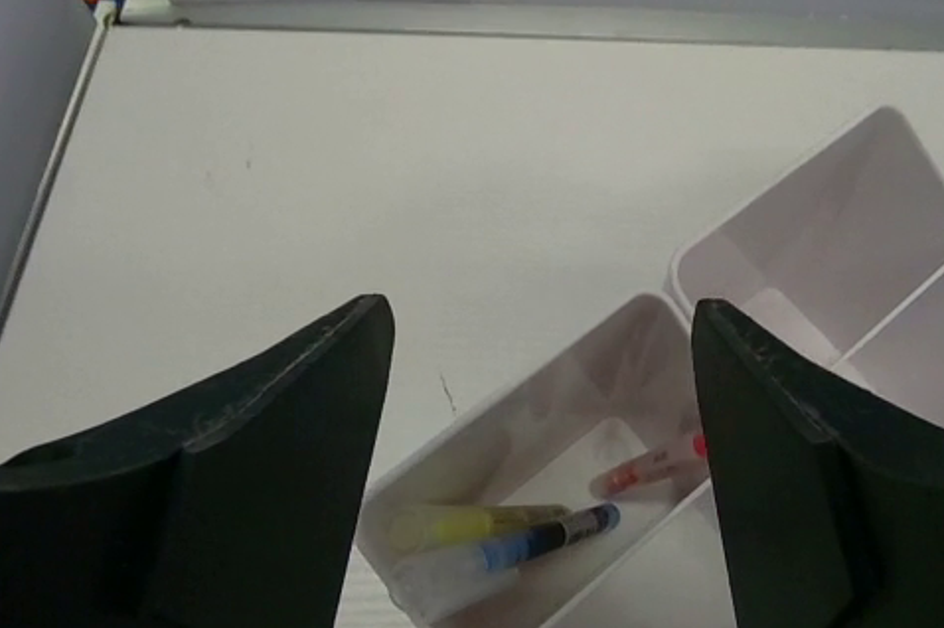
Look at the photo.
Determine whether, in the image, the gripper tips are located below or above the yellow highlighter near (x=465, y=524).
Above.
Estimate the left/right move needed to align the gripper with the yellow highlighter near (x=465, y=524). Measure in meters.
Left by 0.024 meters.
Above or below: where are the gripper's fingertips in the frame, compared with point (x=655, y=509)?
Above.
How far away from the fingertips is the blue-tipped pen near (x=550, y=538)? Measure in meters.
0.148 meters.
